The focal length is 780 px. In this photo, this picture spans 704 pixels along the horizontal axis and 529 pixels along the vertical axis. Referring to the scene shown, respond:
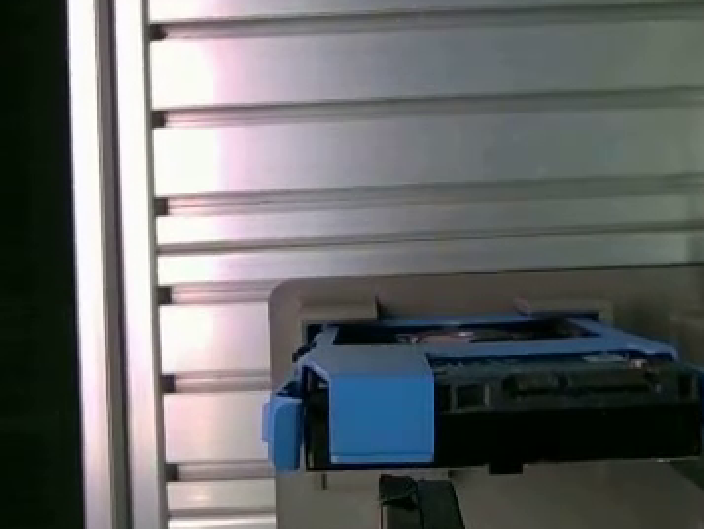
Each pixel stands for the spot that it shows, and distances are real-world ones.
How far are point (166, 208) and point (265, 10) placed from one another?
10.0cm

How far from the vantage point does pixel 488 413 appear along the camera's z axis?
0.20 metres

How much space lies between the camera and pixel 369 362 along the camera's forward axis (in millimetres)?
217

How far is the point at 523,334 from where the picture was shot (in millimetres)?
299

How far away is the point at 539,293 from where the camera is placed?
0.35m

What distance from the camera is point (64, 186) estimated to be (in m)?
1.16

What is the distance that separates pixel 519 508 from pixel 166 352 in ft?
0.55

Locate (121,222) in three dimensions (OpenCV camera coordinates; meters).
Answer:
(-0.105, -0.020, 0.357)

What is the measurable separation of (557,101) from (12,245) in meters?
1.02

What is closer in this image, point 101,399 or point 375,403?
point 375,403

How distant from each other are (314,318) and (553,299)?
4.27 inches

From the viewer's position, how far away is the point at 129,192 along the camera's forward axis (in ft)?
1.16

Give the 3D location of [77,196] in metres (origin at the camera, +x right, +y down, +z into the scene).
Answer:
(-0.124, -0.031, 0.353)

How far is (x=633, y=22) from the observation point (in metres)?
0.34

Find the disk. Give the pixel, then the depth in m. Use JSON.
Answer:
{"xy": [499, 391], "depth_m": 0.199}

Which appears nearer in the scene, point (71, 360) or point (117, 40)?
point (117, 40)

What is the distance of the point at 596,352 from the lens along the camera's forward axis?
0.23m

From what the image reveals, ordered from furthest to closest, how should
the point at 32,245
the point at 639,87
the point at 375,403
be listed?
the point at 32,245
the point at 639,87
the point at 375,403
